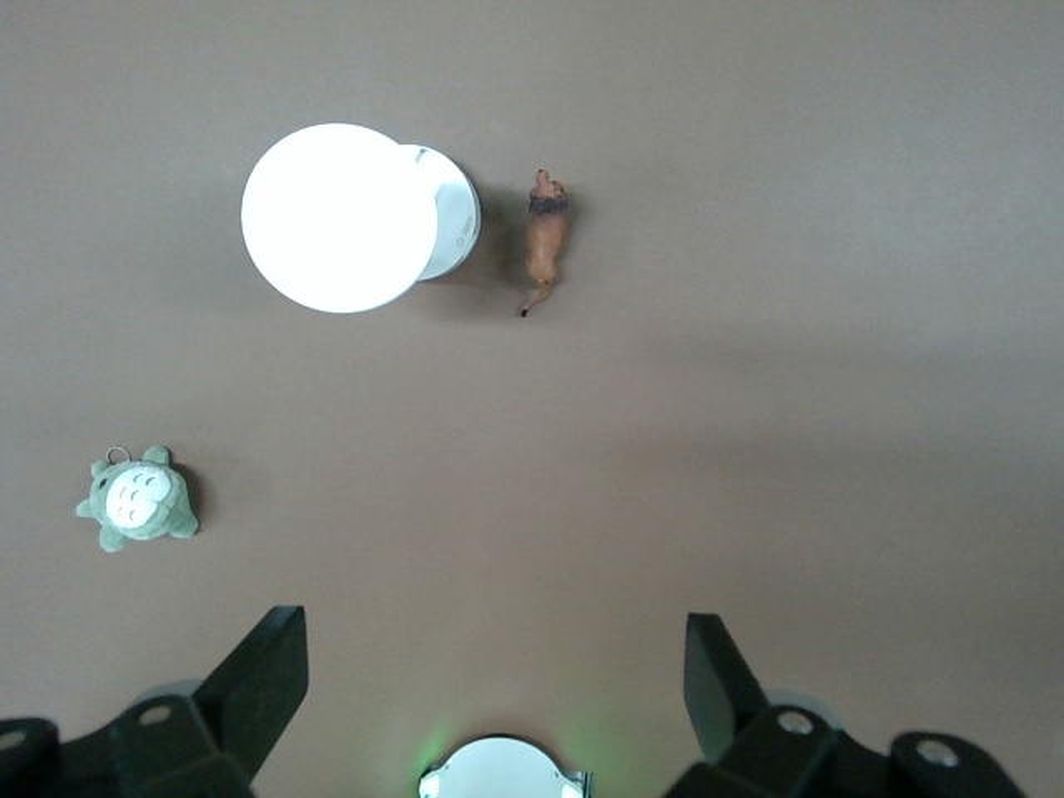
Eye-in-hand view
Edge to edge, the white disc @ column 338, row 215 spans 12 cm.
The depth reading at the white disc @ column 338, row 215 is 39 cm.
